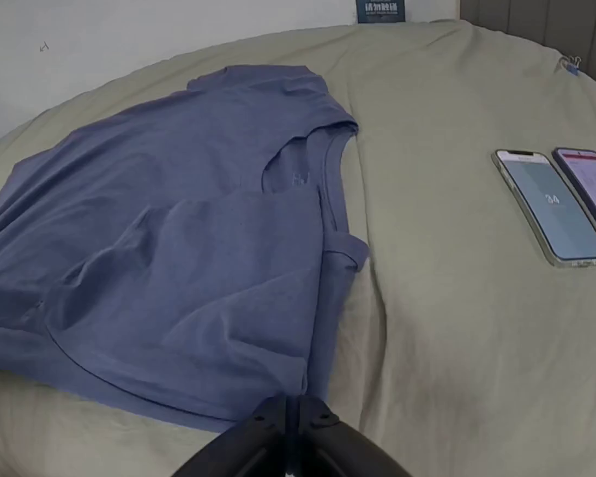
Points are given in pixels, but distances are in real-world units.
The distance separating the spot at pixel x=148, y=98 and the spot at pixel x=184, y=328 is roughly 0.54 m.
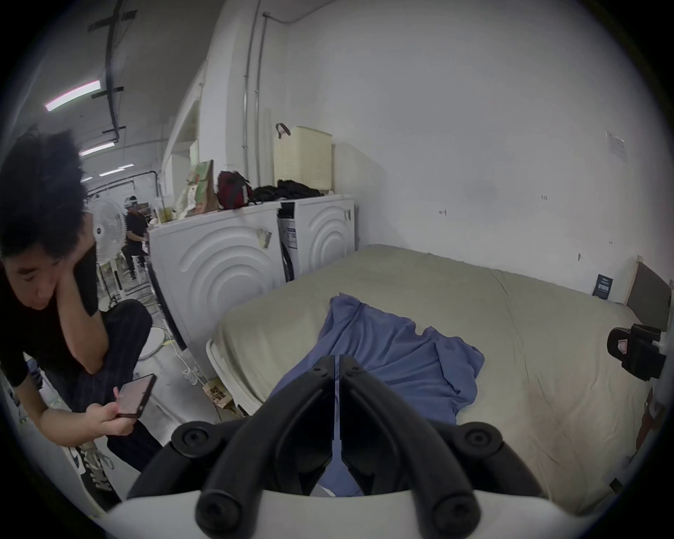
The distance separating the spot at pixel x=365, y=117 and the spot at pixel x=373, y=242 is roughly 0.97 m.
